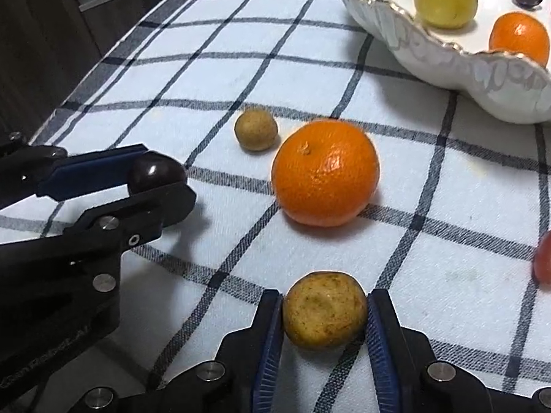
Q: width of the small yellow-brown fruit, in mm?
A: Best guess: 26 millimeters.
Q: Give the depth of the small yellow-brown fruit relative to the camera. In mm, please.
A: Estimated at 108 millimeters.
